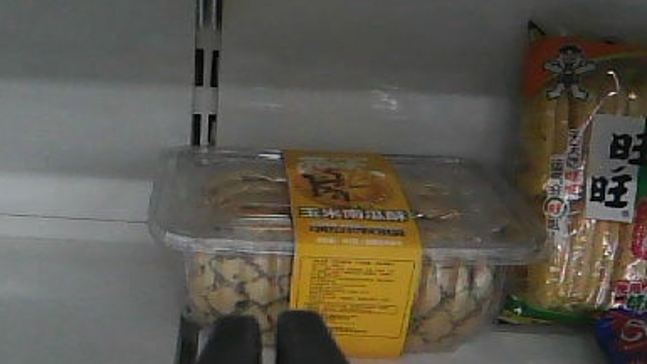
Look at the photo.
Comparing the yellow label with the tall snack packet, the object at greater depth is the tall snack packet.
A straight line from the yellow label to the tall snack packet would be 7.9 inches long.
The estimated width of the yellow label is 2.8 inches.
